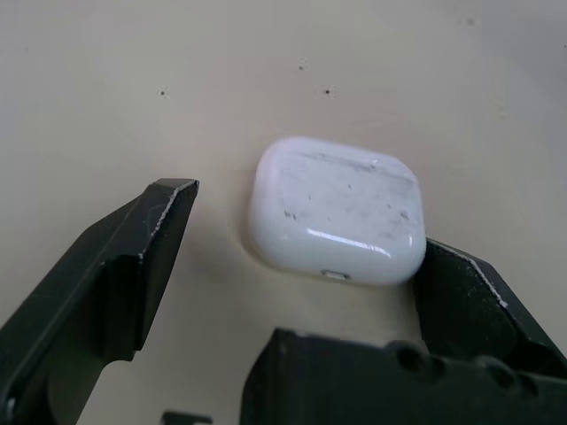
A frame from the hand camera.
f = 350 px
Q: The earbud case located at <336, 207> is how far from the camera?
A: Estimated at 8.9 cm.
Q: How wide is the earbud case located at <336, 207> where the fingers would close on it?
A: Just about 4.6 cm.
